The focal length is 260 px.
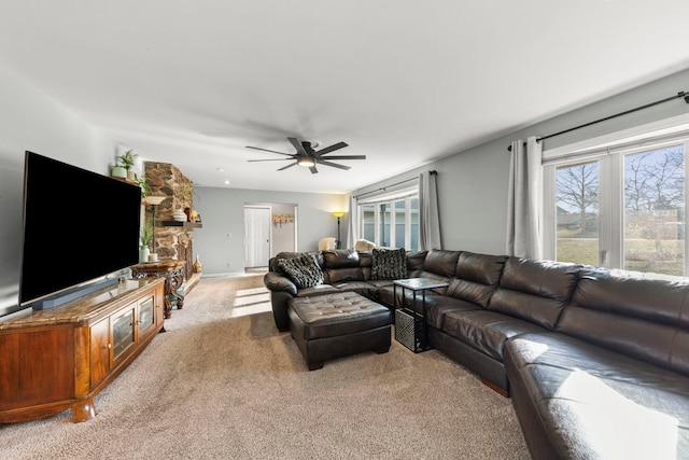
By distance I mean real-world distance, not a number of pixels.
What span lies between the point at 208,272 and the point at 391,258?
16.9 ft

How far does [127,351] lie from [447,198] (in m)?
4.28

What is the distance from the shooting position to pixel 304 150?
3.06m

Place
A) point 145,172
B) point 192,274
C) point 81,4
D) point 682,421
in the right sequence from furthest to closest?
point 192,274 > point 145,172 > point 81,4 > point 682,421

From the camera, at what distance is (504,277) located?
2643 mm

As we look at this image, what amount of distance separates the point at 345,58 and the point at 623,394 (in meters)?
2.37

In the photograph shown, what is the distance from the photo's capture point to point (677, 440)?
92 centimetres

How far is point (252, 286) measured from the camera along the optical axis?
5.69 meters

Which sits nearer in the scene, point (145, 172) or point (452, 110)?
point (452, 110)

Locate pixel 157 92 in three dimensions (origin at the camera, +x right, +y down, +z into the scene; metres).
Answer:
(-1.56, -1.15, 2.15)

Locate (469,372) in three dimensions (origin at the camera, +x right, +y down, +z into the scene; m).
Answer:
(1.08, 1.23, 2.22)

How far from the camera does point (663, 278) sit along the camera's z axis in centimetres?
177

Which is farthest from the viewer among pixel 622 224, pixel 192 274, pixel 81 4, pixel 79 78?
pixel 192 274

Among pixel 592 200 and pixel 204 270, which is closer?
pixel 592 200

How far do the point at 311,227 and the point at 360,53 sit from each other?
6.45 m

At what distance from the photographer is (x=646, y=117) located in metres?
2.04

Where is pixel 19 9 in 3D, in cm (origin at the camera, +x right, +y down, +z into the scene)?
(-168, -114, 134)

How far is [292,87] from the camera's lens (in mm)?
2104

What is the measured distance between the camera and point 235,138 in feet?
10.6

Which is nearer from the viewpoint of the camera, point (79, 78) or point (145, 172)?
point (79, 78)

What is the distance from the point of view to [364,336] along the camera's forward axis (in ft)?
8.03

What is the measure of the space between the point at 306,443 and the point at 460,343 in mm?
1500

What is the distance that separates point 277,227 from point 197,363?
6.32 m
